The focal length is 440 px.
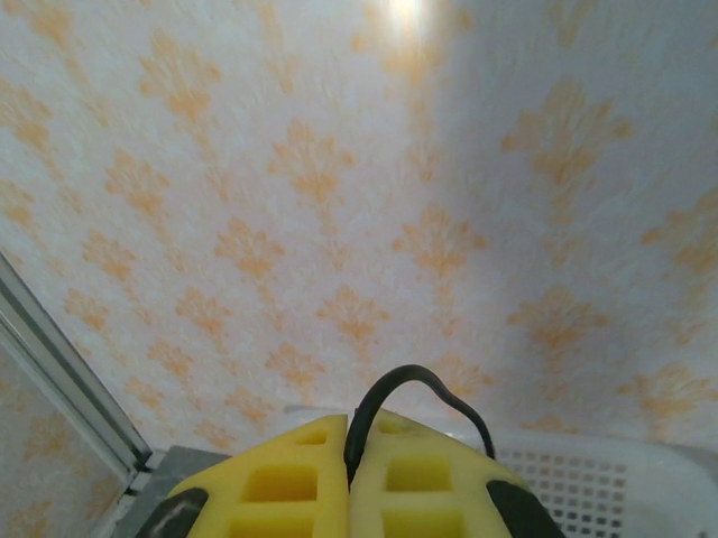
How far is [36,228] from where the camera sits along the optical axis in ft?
1.270

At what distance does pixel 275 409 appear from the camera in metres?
0.446

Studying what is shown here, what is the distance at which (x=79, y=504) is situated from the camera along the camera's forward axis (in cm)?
52.2

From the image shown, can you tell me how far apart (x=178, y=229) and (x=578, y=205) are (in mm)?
276

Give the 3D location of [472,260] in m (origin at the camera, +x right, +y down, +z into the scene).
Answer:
(0.076, -0.006, 0.280)

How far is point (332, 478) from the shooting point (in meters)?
0.065

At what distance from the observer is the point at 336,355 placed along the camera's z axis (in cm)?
37.3

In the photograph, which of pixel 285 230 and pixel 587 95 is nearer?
pixel 587 95

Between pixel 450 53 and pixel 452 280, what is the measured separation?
0.140 metres

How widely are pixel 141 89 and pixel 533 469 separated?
0.399m

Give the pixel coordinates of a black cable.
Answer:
[412,371]

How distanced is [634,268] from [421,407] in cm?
20.2

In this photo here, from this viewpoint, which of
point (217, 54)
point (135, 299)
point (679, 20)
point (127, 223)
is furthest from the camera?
point (135, 299)

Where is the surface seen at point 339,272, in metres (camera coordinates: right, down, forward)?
(-0.010, 0.002, 0.319)

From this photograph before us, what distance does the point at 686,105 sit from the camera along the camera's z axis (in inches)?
7.88

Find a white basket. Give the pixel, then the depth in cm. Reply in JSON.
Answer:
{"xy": [611, 482], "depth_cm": 33.4}

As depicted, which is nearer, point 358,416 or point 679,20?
point 358,416

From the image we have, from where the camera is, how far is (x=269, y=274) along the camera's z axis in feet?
1.114

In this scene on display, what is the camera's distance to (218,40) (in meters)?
0.245
